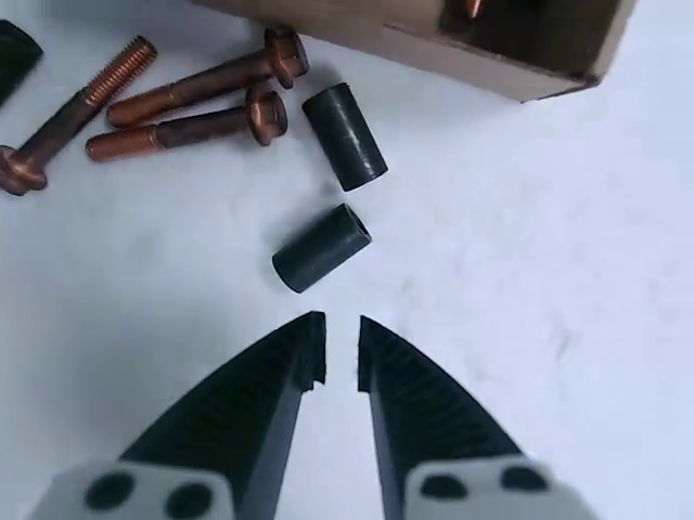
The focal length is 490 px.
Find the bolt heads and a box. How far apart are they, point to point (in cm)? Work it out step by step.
Bolt heads: at (265, 117), depth ≈ 16.7 cm
Box: at (374, 24), depth ≈ 13.1 cm
Difference in the image plane ≈ 3.9 cm
Depth difference = 16.7 − 13.1 = 3.6 cm
Total distance = √(difference in the image plane² + depth difference²) = √(3.9² + 3.6²) = 5.3 cm
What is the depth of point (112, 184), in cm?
19.1
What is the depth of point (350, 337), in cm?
19.8
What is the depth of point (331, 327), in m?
0.198
